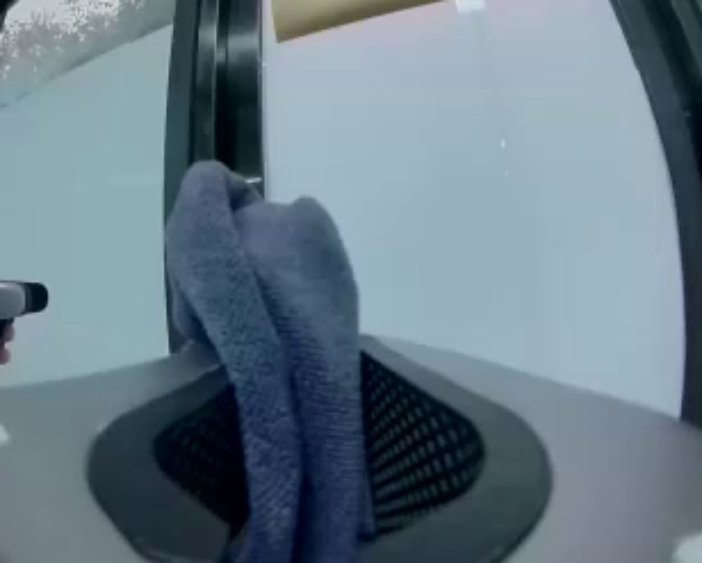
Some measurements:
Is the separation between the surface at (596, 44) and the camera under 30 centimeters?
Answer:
No
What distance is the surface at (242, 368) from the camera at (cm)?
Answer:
Approximately 8.8 centimeters
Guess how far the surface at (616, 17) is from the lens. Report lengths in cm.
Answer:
Approximately 37.0 centimeters
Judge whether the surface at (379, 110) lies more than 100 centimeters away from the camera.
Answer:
No
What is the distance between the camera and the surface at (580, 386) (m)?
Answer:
Approximately 0.490 meters
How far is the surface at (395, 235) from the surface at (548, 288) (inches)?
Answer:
Approximately 9.4 inches
